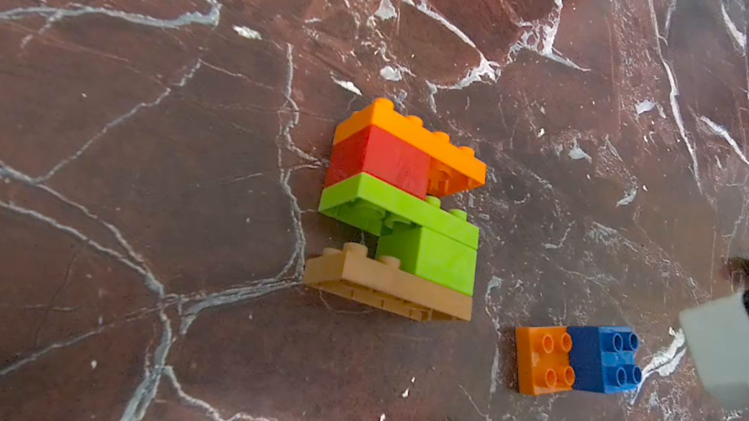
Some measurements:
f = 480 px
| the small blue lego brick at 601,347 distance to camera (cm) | 25 |
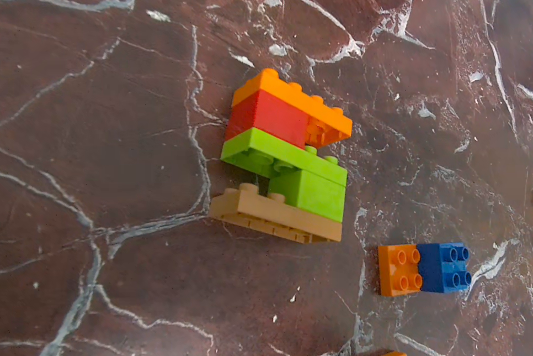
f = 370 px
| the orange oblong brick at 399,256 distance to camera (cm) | 26 |
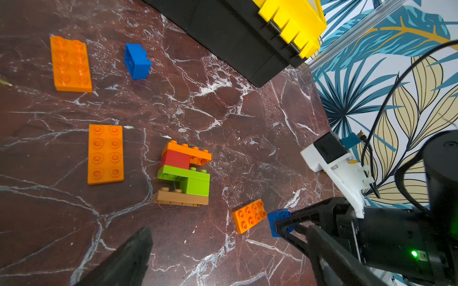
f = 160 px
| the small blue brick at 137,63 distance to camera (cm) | 22 |
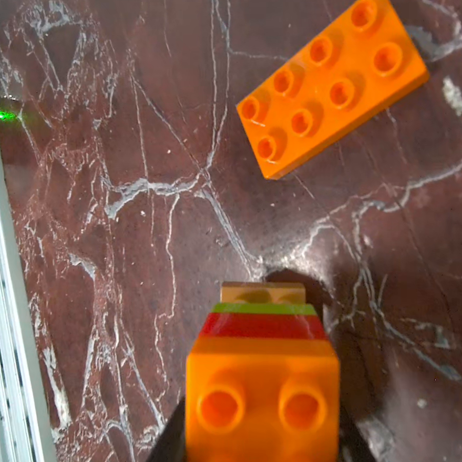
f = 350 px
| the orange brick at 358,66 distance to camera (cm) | 11 |
